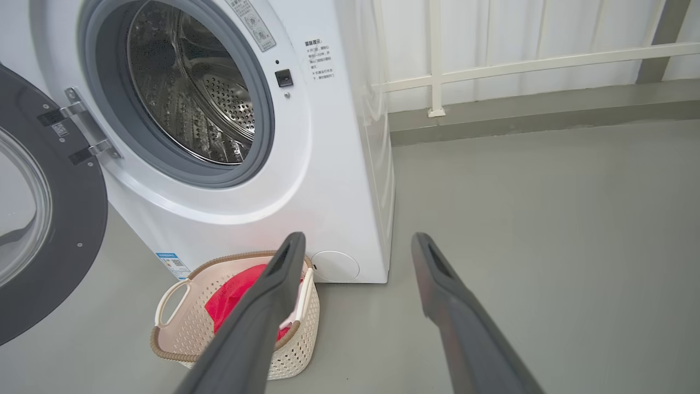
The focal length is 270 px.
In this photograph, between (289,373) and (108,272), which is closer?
(289,373)

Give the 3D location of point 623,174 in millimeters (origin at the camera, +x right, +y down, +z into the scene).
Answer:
(816, -136, 768)

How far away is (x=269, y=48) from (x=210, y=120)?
0.53m

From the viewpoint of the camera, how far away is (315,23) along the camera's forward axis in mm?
322

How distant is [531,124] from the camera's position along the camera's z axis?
1069 mm

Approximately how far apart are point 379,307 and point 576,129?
107.6 centimetres

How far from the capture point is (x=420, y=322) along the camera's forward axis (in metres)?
0.55

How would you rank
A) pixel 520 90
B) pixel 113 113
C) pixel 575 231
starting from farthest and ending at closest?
1. pixel 520 90
2. pixel 575 231
3. pixel 113 113

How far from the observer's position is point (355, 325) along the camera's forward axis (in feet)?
1.90

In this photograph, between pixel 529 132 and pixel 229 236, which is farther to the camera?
pixel 529 132

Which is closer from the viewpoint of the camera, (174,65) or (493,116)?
(174,65)

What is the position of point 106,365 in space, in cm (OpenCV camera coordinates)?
(-58.2, 35.1, 62.4)

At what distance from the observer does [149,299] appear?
77.7 centimetres

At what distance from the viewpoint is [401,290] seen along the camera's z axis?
62.2 cm

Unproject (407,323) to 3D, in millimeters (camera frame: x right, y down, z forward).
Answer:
(121, 213, 556)

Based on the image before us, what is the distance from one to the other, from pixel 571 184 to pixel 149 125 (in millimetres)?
1098

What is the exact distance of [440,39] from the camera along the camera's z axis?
1.08 m

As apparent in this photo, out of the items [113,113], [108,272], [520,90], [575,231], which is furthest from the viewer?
[520,90]

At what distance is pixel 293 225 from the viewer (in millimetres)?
542

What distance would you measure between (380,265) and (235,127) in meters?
0.62

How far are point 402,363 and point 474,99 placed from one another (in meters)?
1.28

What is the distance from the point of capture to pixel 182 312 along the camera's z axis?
558 millimetres

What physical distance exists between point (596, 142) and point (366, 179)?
100.6 centimetres
